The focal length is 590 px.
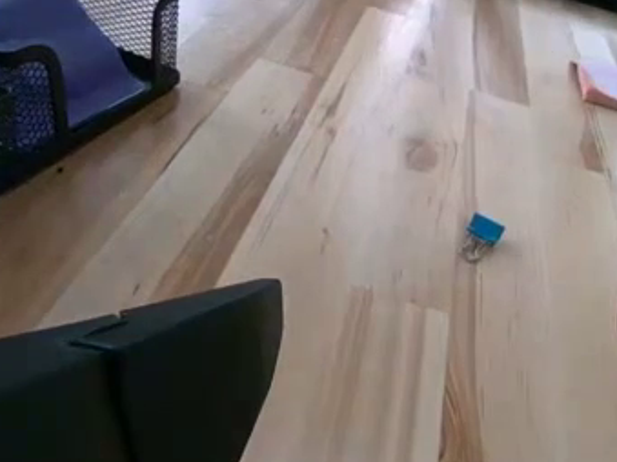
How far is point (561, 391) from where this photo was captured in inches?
8.34

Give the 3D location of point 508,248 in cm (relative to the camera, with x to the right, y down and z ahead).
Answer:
(9.6, 0.8, 27.2)

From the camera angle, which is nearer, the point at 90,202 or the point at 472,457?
the point at 472,457

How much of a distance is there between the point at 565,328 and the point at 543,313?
1.1cm

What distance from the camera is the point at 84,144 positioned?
285 millimetres

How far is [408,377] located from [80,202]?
0.488ft

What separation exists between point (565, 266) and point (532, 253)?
0.055 feet

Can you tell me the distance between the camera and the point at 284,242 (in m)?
0.254

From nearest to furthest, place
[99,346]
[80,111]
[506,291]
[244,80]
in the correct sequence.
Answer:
[99,346] → [506,291] → [80,111] → [244,80]

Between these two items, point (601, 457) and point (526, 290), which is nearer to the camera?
point (601, 457)

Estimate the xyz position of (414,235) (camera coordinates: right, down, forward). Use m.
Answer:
(0.049, 0.002, 0.270)

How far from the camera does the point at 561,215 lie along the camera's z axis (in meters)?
0.299

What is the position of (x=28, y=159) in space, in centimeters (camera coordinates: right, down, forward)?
(-11.2, -3.0, 25.9)

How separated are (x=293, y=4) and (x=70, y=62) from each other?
0.219 meters

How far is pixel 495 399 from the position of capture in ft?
0.678

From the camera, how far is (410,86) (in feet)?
1.266

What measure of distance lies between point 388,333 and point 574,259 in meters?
0.113

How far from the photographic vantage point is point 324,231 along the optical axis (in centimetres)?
26.2

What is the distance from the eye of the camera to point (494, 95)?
0.398 metres

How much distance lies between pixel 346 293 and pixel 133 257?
0.268ft

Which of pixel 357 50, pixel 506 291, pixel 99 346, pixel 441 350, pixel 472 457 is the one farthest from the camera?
pixel 357 50

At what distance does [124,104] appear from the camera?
302 millimetres

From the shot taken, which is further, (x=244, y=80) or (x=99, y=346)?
(x=244, y=80)
